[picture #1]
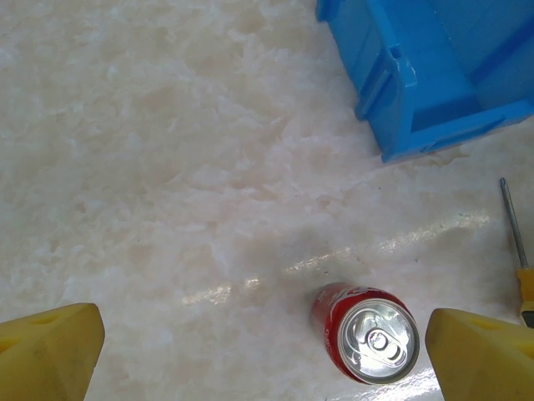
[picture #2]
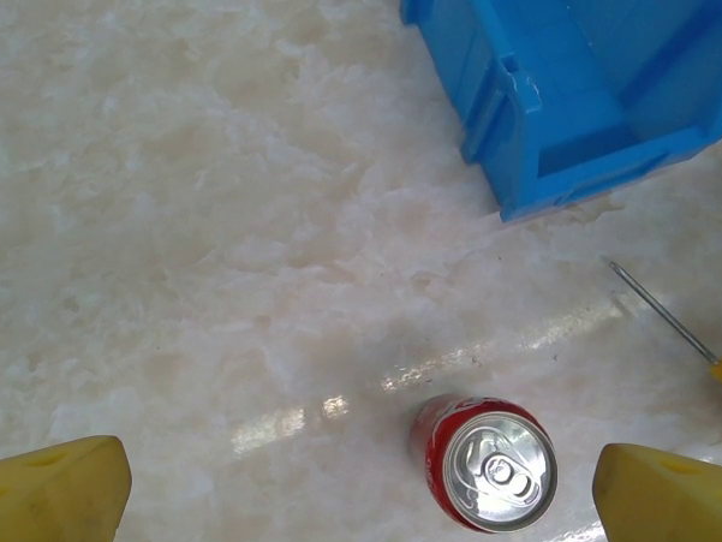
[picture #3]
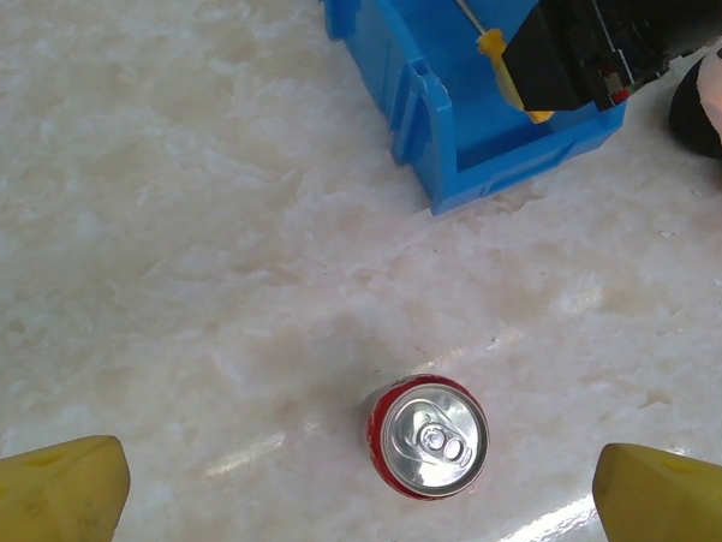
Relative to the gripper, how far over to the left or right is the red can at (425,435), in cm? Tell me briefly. Estimate: 3.3 centimeters right.
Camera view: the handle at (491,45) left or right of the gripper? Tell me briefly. right
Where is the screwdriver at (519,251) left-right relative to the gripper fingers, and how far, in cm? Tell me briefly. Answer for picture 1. 26.4 centimeters right, roughly.
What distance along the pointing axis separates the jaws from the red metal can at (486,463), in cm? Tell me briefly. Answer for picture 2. 9.5 centimeters forward.
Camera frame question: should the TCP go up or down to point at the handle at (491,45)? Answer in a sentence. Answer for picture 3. It has to go up to point at the handle at (491,45).
